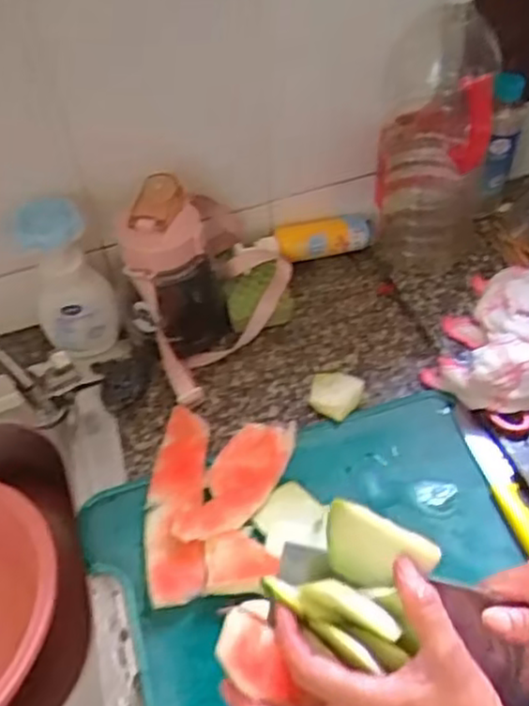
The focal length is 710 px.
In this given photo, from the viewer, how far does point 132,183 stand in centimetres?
75.2

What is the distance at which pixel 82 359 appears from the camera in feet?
2.545

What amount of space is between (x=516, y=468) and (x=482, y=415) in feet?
0.189

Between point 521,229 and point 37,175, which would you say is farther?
point 521,229

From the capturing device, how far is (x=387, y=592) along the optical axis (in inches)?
17.40

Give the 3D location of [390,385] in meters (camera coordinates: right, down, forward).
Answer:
(0.129, 0.033, 0.730)

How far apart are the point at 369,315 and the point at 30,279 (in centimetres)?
37.2

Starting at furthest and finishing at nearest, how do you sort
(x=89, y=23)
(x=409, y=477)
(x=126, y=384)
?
(x=126, y=384), (x=409, y=477), (x=89, y=23)

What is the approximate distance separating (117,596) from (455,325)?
1.376 feet

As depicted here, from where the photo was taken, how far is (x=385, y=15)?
63.1cm

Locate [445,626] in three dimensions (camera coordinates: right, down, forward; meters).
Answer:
(0.104, 0.157, 0.421)

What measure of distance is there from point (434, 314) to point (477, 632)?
363 mm

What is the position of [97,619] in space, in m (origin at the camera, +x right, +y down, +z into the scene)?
(-0.142, 0.225, 0.614)

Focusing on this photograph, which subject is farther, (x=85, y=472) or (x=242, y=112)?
(x=85, y=472)

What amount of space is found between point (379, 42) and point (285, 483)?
0.424 metres

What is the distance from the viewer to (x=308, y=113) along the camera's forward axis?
711mm

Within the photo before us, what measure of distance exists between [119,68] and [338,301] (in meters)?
0.344

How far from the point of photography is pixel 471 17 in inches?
23.76

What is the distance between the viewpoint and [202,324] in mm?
792

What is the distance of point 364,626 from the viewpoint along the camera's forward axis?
0.446 metres

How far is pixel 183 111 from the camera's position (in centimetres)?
66.8

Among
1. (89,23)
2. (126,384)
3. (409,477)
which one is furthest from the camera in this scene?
(126,384)

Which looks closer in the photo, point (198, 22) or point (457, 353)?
point (198, 22)
